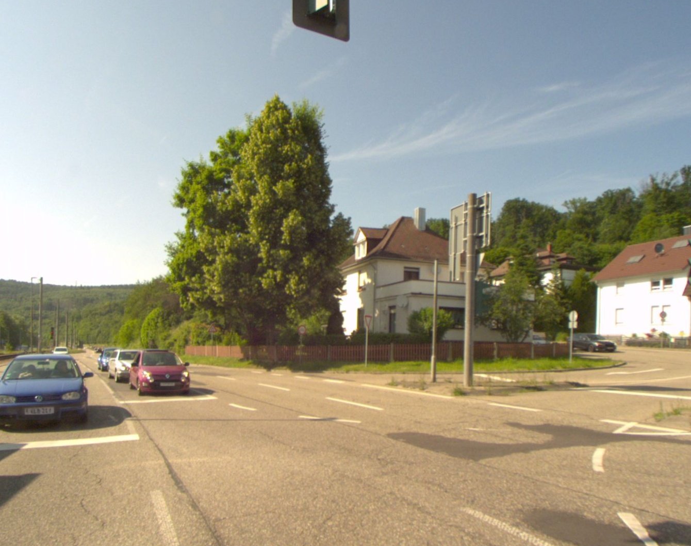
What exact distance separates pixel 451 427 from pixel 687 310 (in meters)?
43.4

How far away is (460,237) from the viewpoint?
16839 millimetres

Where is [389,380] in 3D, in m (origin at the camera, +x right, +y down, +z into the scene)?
(1.88, 4.84, 21.06)

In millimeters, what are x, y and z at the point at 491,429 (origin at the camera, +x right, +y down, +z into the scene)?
(2837, 3093, 9264)

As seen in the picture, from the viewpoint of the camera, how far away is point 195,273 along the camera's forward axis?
30.0 metres

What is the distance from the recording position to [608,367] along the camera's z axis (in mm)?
26384

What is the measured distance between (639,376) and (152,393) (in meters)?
21.3

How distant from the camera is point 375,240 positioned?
40.2 m

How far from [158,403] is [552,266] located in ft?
221

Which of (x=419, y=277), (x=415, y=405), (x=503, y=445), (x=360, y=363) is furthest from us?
(x=419, y=277)

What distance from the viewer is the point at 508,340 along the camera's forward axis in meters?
33.9

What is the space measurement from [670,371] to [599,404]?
15.0 meters

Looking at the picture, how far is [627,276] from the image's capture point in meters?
48.5

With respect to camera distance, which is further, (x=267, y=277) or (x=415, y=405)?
(x=267, y=277)

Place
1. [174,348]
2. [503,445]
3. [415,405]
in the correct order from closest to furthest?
[503,445]
[415,405]
[174,348]

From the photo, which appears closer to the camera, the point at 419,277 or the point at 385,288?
the point at 385,288

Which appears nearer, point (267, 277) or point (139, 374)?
point (139, 374)

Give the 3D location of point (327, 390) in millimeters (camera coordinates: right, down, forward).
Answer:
(-727, 4277, 16751)

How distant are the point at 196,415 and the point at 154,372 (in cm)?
411

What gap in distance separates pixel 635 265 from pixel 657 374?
30.5 m

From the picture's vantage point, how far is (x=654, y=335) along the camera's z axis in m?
44.6

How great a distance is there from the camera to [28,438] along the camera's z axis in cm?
781

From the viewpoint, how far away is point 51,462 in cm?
621
